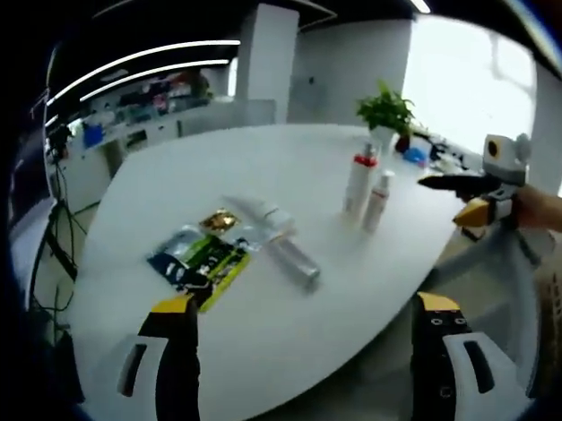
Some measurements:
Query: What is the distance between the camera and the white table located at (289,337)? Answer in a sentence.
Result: The depth is 183 millimetres.
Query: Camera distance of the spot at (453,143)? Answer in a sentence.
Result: That's 1342 millimetres.
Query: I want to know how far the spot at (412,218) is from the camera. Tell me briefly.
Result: Looks like 385 millimetres.
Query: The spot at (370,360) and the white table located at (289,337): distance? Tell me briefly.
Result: Approximately 103 millimetres.
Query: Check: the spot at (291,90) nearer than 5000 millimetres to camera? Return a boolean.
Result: True
